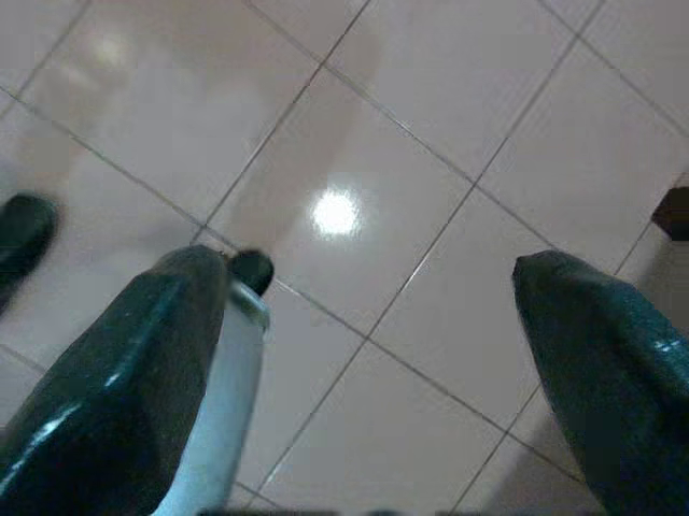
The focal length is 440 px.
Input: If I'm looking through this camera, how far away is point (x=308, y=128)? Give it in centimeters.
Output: From where the picture was taken, point (x=308, y=128) is about 63 cm away.
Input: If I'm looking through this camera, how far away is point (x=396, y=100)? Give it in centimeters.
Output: From where the picture was taken, point (x=396, y=100) is about 65 cm away.
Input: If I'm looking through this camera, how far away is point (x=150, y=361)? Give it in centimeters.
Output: From where the picture was taken, point (x=150, y=361) is about 6 cm away.
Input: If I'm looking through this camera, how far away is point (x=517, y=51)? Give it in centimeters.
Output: From where the picture was taken, point (x=517, y=51) is about 67 cm away.
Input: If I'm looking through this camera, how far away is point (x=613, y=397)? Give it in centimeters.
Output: From where the picture was taken, point (x=613, y=397) is about 7 cm away.
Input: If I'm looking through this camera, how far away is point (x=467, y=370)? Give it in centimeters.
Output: From where the picture was taken, point (x=467, y=370) is about 69 cm away.
